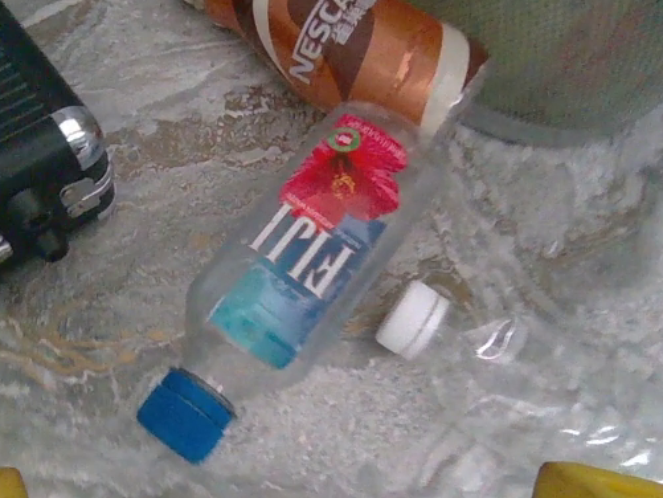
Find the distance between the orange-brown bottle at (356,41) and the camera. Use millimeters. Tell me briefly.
Measured from the camera, the orange-brown bottle at (356,41) is 222 mm away.
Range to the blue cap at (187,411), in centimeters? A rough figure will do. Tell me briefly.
From where the picture was taken, the blue cap at (187,411) is about 18 cm away.
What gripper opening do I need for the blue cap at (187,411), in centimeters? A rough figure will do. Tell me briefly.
The blue cap at (187,411) is approximately 3 cm in width.
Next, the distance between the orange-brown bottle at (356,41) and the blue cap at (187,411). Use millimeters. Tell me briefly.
From the orange-brown bottle at (356,41) to the blue cap at (187,411) it is 169 mm.
